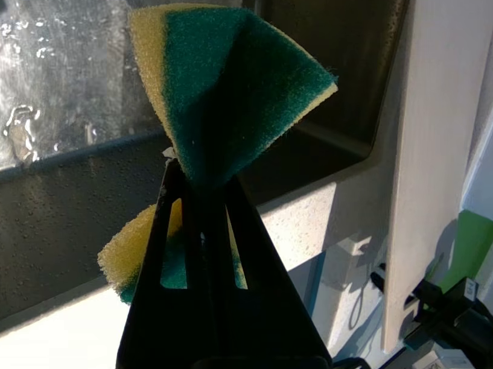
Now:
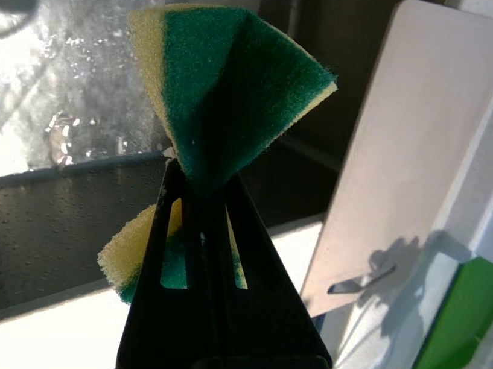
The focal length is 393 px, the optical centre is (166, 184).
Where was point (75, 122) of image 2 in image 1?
[37, 114]
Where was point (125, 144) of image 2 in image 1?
[94, 132]
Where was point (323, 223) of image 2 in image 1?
[309, 196]
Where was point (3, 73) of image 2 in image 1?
out of view
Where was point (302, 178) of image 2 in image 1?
[284, 149]
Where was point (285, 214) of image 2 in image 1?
[274, 192]
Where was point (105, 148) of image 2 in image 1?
[73, 138]
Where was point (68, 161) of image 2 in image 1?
[34, 157]
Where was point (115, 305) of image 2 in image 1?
[97, 311]
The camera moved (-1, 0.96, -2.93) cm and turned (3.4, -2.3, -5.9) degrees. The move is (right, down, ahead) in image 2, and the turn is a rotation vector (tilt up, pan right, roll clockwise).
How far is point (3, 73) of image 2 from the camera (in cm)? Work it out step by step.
In image 1: out of view, so can't triangulate
Depth ~ 42.2 cm
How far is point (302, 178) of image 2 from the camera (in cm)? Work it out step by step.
In image 1: (284, 149)
Lens distortion: small
With the camera's turn undone = (284, 149) rotated by (-3.4, 2.3, 5.9) degrees = (303, 185)
Shift in y = 185 - 178 = 7 px, too small to triangulate
Depth ~ 52.3 cm
